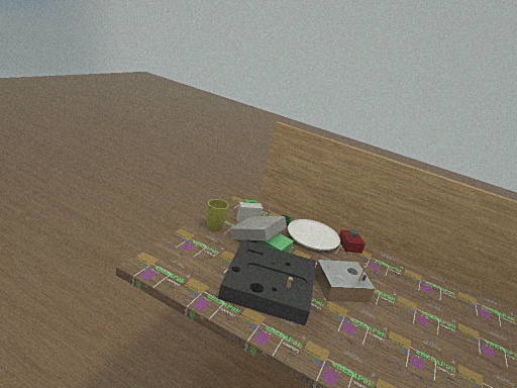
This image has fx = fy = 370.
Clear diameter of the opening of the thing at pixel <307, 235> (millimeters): 177 mm
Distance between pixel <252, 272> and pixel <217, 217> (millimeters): 247 mm
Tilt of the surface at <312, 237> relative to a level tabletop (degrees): 0°
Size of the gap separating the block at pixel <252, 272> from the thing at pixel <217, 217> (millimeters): 105 mm
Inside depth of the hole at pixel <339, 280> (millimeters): 4 mm
